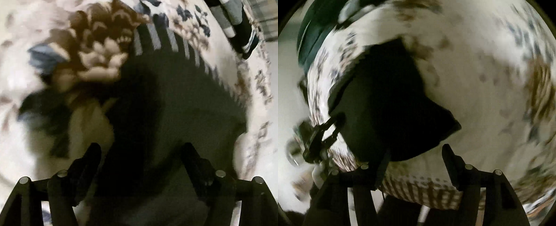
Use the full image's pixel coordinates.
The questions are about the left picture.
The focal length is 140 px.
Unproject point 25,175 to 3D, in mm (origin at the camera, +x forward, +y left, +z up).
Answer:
(93, 105, -59)

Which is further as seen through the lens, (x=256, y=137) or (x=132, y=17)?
(x=256, y=137)

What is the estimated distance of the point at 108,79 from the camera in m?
0.138

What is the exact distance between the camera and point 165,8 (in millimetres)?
185

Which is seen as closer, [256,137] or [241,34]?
[241,34]

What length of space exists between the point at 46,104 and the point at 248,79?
1.837 feet

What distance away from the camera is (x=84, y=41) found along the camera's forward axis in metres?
0.122

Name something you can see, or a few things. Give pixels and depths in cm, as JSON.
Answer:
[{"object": "floral bedspread", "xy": [46, 5], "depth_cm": 9.4}]

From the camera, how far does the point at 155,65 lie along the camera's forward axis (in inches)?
5.90

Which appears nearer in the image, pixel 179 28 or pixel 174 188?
pixel 174 188

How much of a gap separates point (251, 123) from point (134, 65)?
49.3cm

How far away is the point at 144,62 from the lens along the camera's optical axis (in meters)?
0.149

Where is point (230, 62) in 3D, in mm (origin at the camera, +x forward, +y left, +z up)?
(311, -246, 133)

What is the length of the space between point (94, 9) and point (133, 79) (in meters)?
0.093

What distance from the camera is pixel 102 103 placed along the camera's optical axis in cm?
13.5

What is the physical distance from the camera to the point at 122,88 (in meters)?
0.144

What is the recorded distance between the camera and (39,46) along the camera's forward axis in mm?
98

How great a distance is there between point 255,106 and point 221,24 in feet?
1.148
